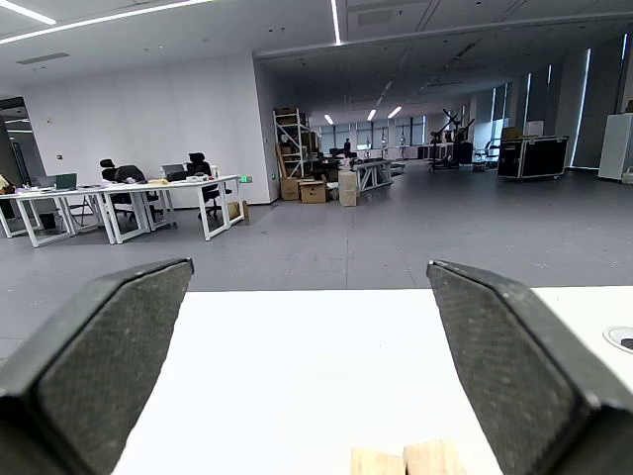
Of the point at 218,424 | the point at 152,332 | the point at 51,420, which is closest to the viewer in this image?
the point at 51,420

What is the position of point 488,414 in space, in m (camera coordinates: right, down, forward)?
(0.039, 0.036, 0.067)

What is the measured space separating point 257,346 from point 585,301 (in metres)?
0.44

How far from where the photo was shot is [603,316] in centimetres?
36.7

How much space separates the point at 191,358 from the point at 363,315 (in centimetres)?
22.5

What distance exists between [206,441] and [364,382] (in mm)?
150

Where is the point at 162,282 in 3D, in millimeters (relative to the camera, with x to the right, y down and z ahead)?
(-42, 8, 82)

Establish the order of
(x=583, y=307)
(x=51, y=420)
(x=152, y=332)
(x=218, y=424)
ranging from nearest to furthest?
(x=51, y=420) → (x=152, y=332) → (x=218, y=424) → (x=583, y=307)

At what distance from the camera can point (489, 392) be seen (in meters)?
0.07

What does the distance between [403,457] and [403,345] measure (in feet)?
0.47

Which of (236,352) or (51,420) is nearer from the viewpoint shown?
(51,420)

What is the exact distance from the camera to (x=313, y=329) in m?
0.39

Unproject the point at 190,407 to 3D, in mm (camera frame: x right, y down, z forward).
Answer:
(-119, 147, 286)

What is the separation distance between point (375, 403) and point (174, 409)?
189 millimetres

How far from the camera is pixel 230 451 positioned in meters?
0.24

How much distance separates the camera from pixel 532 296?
6.4 centimetres

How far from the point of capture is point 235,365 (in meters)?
0.34

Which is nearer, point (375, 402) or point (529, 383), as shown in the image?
point (529, 383)

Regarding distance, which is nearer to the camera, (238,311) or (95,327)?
(95,327)

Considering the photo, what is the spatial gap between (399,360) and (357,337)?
0.06 meters

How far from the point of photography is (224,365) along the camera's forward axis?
1.112ft

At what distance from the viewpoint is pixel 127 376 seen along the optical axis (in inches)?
2.60

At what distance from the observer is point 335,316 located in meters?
0.42
